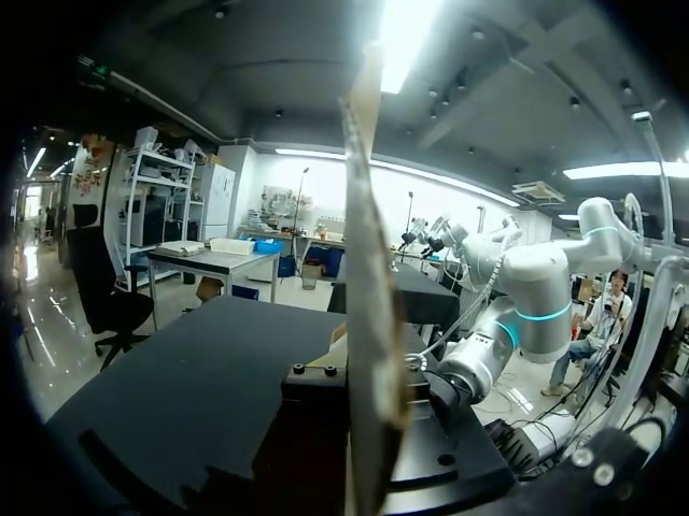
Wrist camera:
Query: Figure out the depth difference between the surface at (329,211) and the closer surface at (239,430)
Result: Approximately 4.41 metres
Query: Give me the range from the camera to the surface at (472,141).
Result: Approximately 3.47 metres
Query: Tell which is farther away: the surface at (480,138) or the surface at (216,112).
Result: The surface at (480,138)
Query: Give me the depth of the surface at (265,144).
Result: Approximately 3.84 metres
